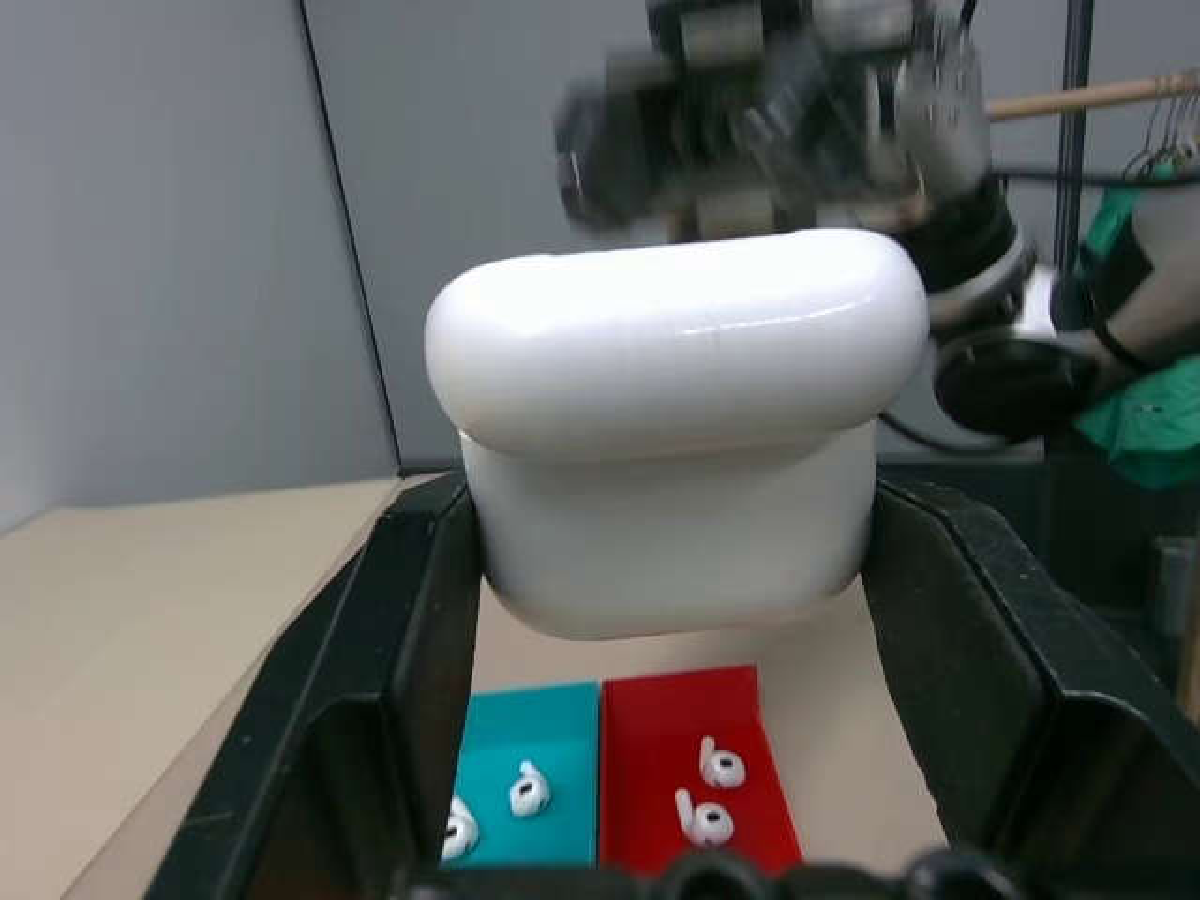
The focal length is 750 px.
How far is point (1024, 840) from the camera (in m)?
0.065
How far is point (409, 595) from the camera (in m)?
0.069
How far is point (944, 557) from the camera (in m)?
0.074
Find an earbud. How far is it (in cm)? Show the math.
Pixel: (705, 824)
Edge pixels: (677, 811), (730, 835)
Size in the image = √((730 − 677)² + (835 − 811)²) = 58 px
Real size ≈ 2.3 cm
Distance = focal length × real size ÷ size in the image = 750 × 2.3 ÷ 58 = 29.7 cm
